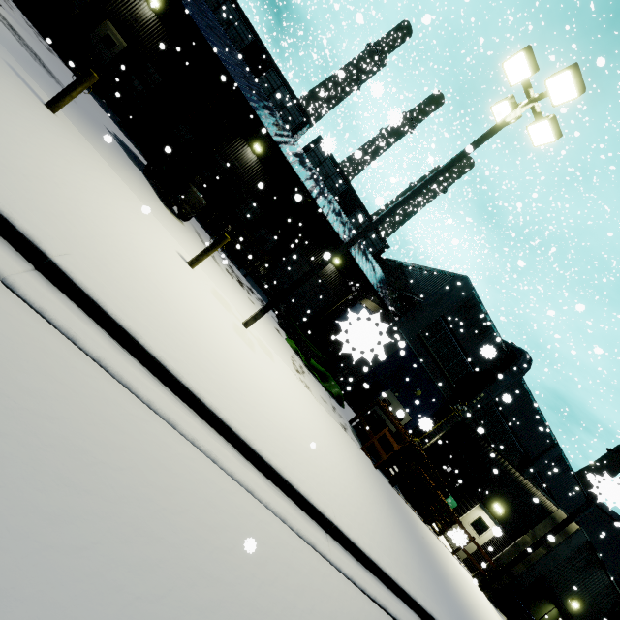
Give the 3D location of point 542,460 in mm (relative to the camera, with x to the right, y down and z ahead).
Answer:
(17521, 11328, 23312)

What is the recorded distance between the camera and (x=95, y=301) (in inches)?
127

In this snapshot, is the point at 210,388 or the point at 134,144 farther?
the point at 134,144

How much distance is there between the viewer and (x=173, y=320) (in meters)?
4.55

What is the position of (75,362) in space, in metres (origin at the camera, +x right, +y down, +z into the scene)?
(-2.10, 0.47, 2.77)

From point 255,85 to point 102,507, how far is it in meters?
22.2

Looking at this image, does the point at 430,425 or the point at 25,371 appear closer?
the point at 25,371

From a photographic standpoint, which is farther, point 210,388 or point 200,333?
point 200,333

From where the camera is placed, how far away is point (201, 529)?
2.73 meters

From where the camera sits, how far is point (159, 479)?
2.70m

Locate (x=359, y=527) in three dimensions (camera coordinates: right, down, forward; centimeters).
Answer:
(88, 383, 546)

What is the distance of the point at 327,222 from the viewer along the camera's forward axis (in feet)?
56.0

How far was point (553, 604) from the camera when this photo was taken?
1477cm

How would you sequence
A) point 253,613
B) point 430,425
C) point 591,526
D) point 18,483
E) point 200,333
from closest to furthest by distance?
point 18,483 → point 253,613 → point 430,425 → point 200,333 → point 591,526

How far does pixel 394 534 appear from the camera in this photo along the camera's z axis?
7195 millimetres

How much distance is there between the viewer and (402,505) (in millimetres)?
10711

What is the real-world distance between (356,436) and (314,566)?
999 centimetres

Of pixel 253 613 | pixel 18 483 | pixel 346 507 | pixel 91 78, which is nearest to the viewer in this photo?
pixel 18 483

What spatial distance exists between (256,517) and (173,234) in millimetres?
8008

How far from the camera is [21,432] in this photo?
79.0 inches

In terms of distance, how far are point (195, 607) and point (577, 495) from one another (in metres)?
35.2

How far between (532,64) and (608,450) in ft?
217

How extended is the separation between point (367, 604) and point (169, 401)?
13.5 feet
